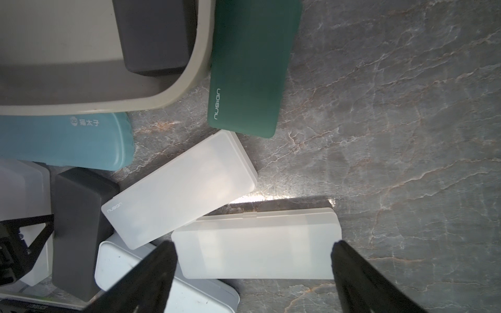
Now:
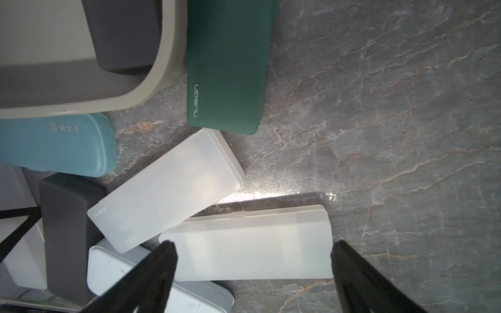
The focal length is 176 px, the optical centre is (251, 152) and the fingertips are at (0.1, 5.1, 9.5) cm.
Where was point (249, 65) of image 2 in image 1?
[270, 72]
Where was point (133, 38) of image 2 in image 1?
[162, 42]
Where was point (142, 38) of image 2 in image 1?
[170, 43]
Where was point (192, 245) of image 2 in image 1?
[203, 243]
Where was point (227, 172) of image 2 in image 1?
[242, 173]
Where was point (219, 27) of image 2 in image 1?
[244, 35]
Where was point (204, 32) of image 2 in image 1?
[229, 39]
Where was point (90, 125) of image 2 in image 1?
[112, 122]
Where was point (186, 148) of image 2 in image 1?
[204, 148]
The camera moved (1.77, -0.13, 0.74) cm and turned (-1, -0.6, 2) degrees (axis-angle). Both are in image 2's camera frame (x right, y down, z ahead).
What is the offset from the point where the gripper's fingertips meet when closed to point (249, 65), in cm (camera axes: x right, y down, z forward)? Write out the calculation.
Match in image 1: (270, 72)
Lens distortion: small
Without the rotation = (270, 72) rotated by (1, 0.6, -2) degrees = (269, 68)
Parallax in x = 269 - 249 = 20 px
Pixels from centre = 269 - 251 = 18 px
Depth = (focal length · move right - pixels from centre · move ahead) / parallax = (176 · 1.77 - 18 · 0.74) / 20 = (311.52 - 13.32) / 20 = 298.2 / 20 = 14.9 cm
Right of the camera ≈ -0.2 cm
Down from the camera ≈ -6.9 cm
From the fingertips = (right, down, depth) - fingertips = (-0.2, -6.9, 14.9) - (0.1, 5.1, 9.5) = (-0.3, -12.0, 5.4) cm
Is that point where the fingertips would close? no
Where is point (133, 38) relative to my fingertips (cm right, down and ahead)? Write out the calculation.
Match in image 1: (162, 42)
Lens distortion: small
Without the rotation = (162, 42) rotated by (1, 0.6, -2) degrees = (159, 41)
Parallax in x = 159 - 133 = 26 px
Pixels from centre = 159 - 251 = -92 px
Depth = (focal length · move right - pixels from centre · move ahead) / parallax = (176 · 1.77 - (-92) · 0.74) / 26 = (311.52 - (-68.08)) / 26 = 379.6 / 26 = 14.6 cm
Right of the camera ≈ -9.8 cm
Down from the camera ≈ -8.9 cm
From the fingertips = (right, down, depth) - fingertips = (-9.8, -8.9, 14.6) - (0.1, 5.1, 9.5) = (-9.9, -14.0, 5.1) cm
Is that point where the fingertips would close? no
